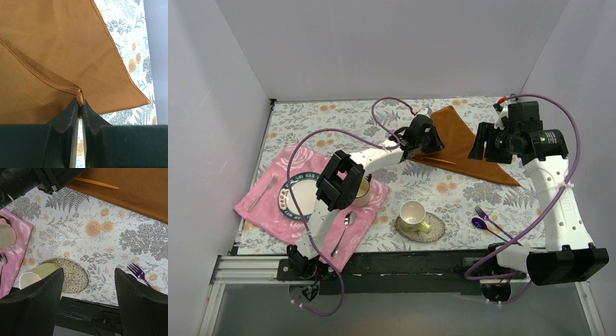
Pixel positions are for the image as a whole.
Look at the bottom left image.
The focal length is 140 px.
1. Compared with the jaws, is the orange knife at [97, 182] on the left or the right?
Right, judging by the image.
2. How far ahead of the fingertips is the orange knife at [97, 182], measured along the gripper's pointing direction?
That'd be 0.286 meters.
